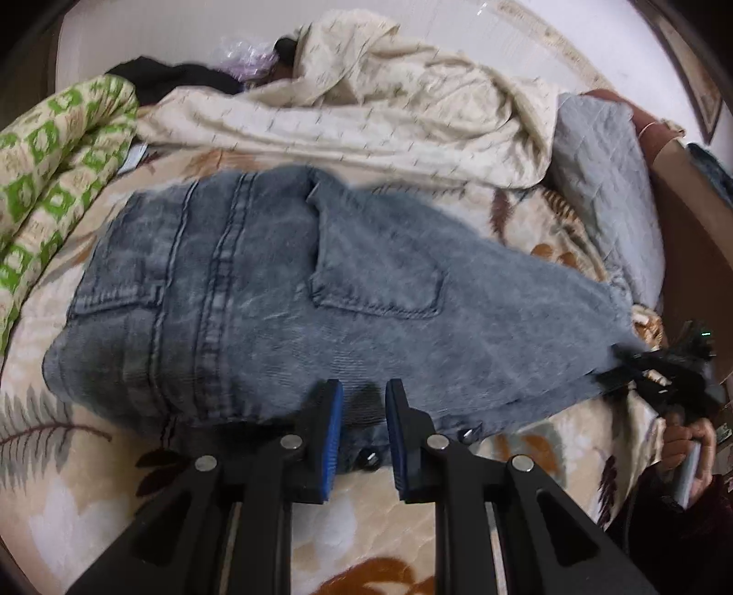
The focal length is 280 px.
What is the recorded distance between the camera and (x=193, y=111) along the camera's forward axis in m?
0.27

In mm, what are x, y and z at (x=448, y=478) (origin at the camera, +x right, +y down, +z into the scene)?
(23, 43, 61)

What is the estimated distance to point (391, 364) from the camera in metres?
0.13

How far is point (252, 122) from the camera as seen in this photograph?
1.051 ft

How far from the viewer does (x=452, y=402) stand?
0.14m

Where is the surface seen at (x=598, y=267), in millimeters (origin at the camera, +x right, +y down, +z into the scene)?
(477, -95, 411)

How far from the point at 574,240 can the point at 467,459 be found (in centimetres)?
58.6

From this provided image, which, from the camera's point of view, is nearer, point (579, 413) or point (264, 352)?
point (264, 352)

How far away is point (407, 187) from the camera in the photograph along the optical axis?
371mm

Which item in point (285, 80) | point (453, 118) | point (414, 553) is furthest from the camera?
point (453, 118)

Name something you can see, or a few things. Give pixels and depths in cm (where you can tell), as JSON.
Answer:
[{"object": "crumpled cream sheet", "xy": [366, 105], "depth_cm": 39.9}, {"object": "grey pillow", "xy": [609, 192]}, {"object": "cream leaf-print blanket", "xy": [91, 494]}, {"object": "green-patterned quilt", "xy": [50, 151]}]

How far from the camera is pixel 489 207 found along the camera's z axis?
0.42m

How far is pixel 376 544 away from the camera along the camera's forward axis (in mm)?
131

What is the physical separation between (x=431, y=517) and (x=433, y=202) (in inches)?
14.57

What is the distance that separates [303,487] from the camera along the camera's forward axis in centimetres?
6.2

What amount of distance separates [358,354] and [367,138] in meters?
0.39

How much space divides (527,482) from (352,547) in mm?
130

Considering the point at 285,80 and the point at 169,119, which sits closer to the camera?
the point at 169,119
